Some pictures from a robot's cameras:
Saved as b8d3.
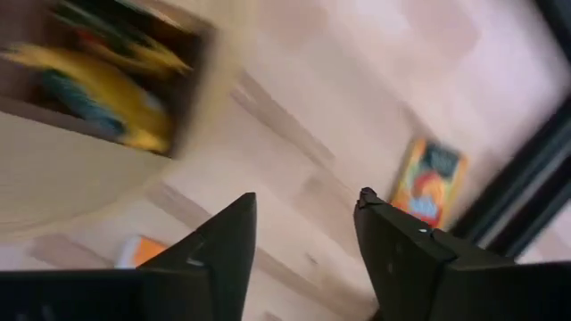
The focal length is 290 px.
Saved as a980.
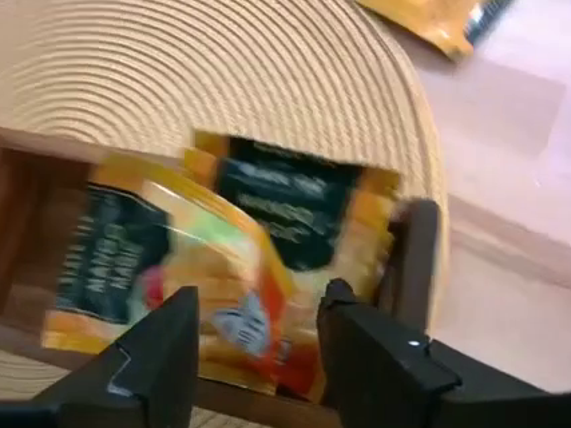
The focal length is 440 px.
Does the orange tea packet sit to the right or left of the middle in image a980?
left

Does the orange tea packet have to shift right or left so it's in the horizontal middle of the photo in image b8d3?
left

